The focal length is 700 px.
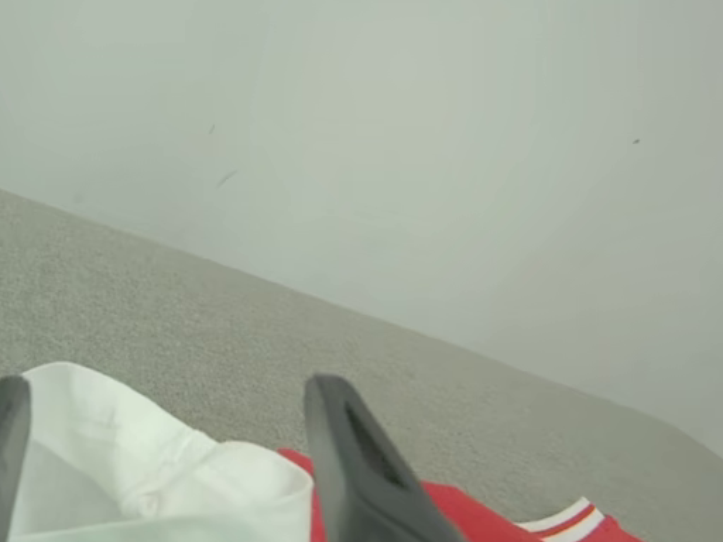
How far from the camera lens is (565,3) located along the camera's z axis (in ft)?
2.230

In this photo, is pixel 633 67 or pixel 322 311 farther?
pixel 633 67

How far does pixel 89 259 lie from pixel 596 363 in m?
0.751

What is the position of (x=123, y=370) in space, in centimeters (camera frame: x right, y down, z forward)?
(-8.5, 3.6, 23.9)

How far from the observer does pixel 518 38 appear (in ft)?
2.221

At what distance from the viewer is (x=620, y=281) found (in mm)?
878

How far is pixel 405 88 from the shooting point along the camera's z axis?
653mm

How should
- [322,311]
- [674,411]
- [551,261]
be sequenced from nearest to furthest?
[322,311], [551,261], [674,411]

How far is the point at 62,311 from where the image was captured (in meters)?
0.252

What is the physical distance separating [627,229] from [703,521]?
0.434 meters

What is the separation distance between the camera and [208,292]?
1.143ft

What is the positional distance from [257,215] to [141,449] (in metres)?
0.523

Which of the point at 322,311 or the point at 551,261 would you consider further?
the point at 551,261

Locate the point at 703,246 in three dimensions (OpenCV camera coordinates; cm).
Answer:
(36.9, -2.4, 89.8)

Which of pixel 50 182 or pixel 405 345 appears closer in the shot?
pixel 405 345

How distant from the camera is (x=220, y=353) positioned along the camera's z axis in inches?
11.51

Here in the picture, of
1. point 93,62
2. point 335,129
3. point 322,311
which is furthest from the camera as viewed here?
point 335,129

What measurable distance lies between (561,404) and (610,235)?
0.372 metres

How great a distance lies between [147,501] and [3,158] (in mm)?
492

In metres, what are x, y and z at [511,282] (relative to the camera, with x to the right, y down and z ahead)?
(0.154, 0.015, 0.815)

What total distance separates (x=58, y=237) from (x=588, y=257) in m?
0.647

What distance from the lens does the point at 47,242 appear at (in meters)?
0.301

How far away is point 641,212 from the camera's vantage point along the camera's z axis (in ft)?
2.739
